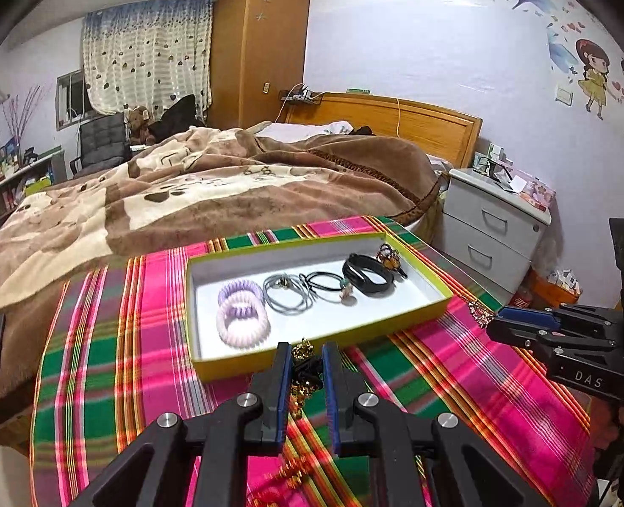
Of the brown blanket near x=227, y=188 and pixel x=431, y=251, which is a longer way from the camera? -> Farther: the brown blanket near x=227, y=188
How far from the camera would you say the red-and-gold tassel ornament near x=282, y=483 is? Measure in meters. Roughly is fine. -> Somewhere near 0.12 meters.
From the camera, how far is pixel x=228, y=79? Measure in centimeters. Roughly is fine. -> About 171 centimeters.
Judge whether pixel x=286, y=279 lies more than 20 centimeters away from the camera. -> yes
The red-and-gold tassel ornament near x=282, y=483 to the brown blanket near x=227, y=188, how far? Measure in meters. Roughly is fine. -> Roughly 0.73 meters in a straight line.
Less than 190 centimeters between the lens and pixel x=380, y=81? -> yes
